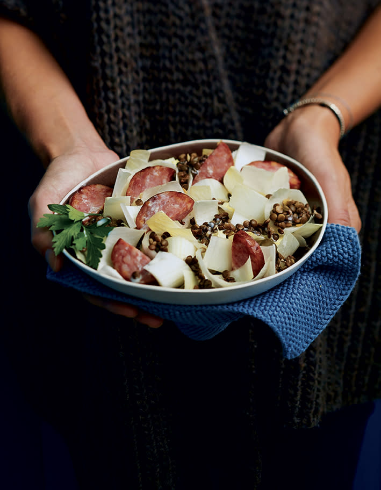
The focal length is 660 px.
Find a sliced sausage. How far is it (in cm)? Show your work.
Pixel: (166, 206)
Edges: (136, 216), (192, 199)
Span in the image = √((192 − 136)² + (216 − 199)²) = 59 px
Physical span ≈ 5.5 cm
Distance from the camera = focal length × physical span ÷ span in the image = 660 × 5.5 ÷ 59 = 61.5 cm
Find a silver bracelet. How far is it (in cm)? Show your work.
Pixel: (323, 105)
Edges: (295, 102), (343, 117)
Span in the image = √((343 − 295)² + (117 − 102)²) = 50 px
Physical span ≈ 5.9 cm
Distance from the camera = focal length × physical span ÷ span in the image = 660 × 5.9 ÷ 50 = 77.9 cm
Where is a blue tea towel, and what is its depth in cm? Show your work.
Pixel: (273, 305)
Edges: (51, 279), (352, 288)
Span in the image = √((352 − 51)² + (288 − 279)²) = 301 px
Physical span ≈ 27.5 cm
Distance from the camera = focal length × physical span ÷ span in the image = 660 × 27.5 ÷ 301 = 60.3 cm
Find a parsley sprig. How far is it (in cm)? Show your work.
Pixel: (76, 232)
Edges: (44, 214), (103, 248)
Span in the image = √((103 − 44)² + (248 − 214)²) = 68 px
Physical span ≈ 6.1 cm
Distance from the camera = focal length × physical span ÷ span in the image = 660 × 6.1 ÷ 68 = 59.2 cm
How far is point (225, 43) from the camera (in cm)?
79.6
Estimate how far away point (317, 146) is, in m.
0.727
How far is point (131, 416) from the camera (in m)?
0.731
